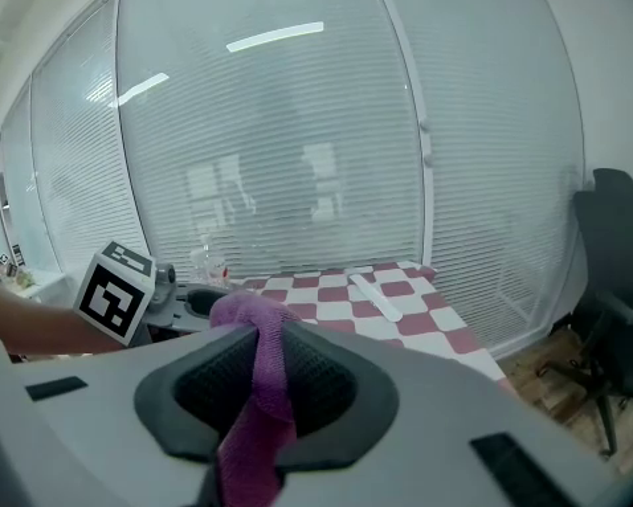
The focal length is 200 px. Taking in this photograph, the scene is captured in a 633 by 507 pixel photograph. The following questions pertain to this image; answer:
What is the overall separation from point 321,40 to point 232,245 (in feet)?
2.55

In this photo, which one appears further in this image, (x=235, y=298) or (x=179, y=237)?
(x=179, y=237)

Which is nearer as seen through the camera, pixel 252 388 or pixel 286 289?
pixel 252 388

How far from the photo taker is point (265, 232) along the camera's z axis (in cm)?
67.5

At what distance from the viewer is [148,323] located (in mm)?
134

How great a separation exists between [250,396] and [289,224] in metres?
0.59

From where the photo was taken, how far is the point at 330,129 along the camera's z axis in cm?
55.0

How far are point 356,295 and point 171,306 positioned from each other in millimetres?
469

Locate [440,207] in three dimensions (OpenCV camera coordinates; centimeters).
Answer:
(42.1, -14.1, 63.3)

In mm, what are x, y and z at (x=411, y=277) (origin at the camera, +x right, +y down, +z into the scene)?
(286, 75, 604)

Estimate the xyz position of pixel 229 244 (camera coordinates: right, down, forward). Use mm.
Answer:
(-318, -29, 690)

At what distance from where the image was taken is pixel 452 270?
2.378 ft

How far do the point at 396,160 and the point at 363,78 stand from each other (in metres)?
0.28

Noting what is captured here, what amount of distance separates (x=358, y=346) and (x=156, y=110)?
90.5 cm

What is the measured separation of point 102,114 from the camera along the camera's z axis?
0.42 meters

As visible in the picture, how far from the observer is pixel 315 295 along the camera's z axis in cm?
58.1

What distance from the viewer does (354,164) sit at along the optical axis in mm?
595

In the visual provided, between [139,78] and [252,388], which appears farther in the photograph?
[139,78]

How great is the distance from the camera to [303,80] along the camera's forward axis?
0.48m

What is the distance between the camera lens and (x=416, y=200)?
2.085ft

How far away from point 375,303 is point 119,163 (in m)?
1.07
